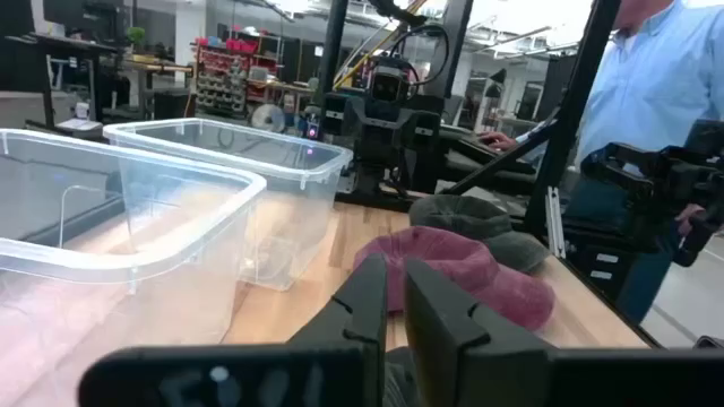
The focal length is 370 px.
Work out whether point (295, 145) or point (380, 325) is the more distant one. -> Point (295, 145), by depth.
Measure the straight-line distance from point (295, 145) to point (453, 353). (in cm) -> Around 53.4 cm.
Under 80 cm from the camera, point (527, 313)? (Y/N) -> Y
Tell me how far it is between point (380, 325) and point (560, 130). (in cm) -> Around 82.7 cm, point to point.
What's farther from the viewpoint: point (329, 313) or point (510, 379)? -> It would be point (329, 313).
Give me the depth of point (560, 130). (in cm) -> I'd estimate 76.3 cm.
